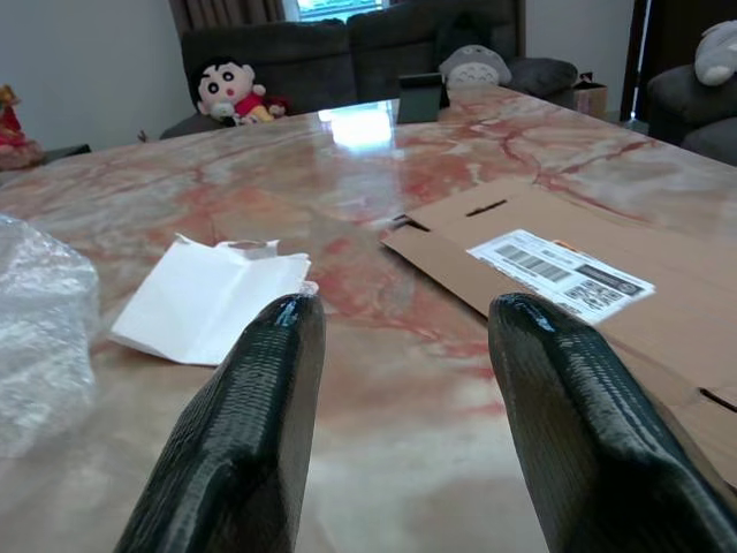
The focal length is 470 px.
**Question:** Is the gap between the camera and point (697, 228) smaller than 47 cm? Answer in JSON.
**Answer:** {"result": true}

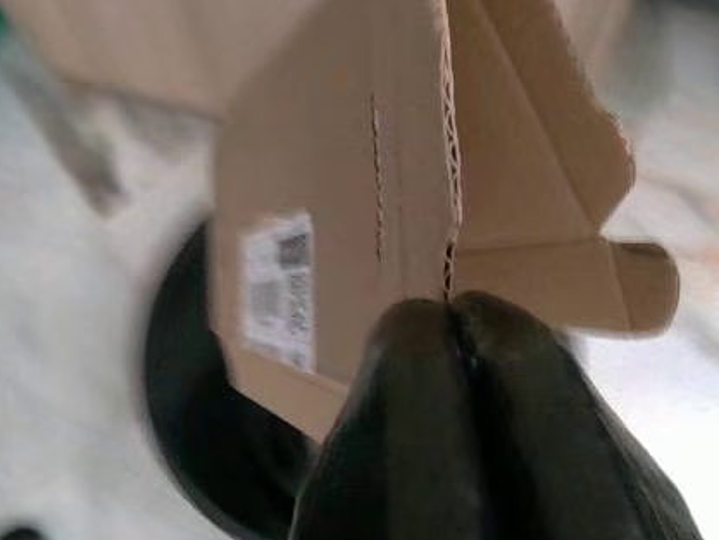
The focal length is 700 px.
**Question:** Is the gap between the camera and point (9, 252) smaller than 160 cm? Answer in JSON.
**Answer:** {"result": true}

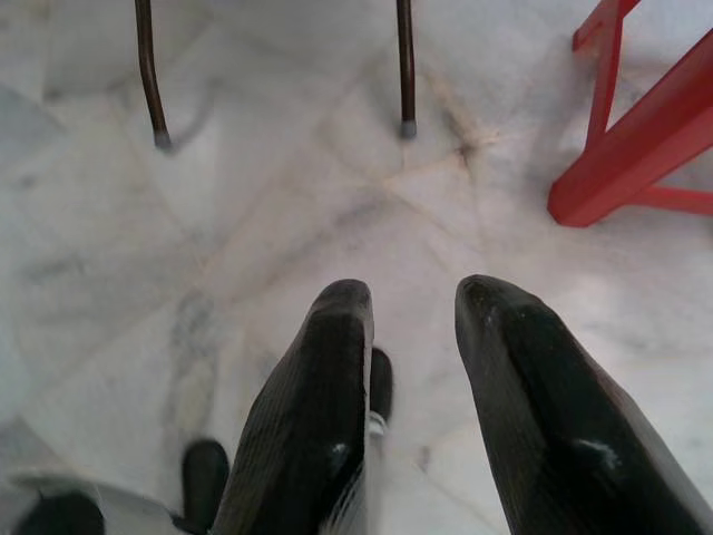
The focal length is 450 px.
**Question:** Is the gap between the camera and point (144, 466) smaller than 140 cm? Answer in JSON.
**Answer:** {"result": true}

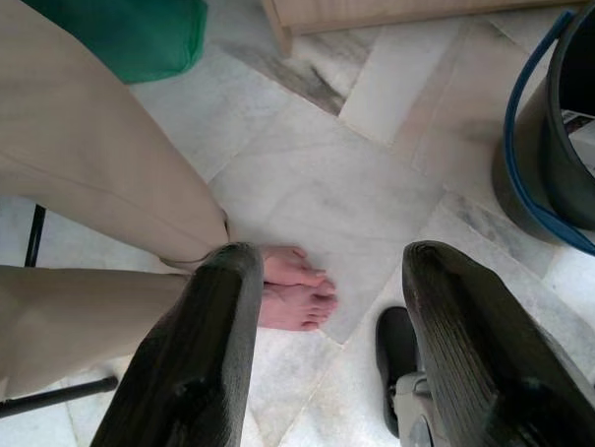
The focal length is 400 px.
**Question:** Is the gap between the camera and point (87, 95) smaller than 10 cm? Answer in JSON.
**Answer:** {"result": false}

